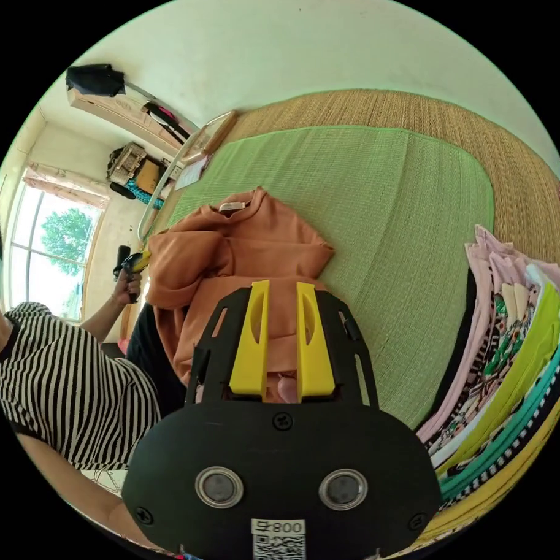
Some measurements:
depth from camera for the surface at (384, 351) From where the picture was taken, the surface at (384, 351) is about 266 mm away.
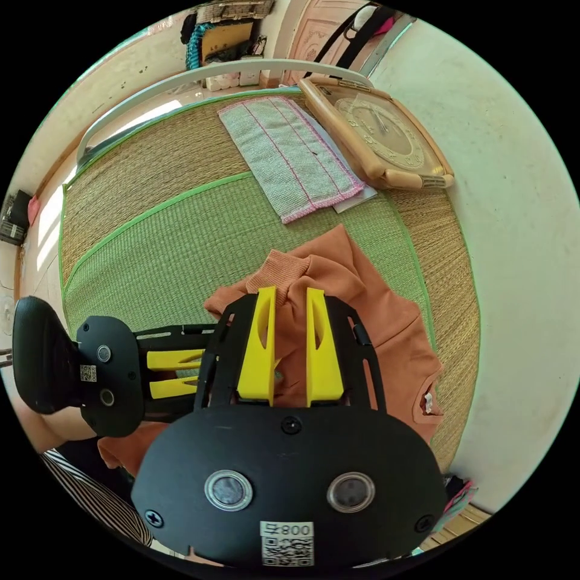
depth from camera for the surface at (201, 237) From where the picture was taken, the surface at (201, 237) is about 310 mm away.
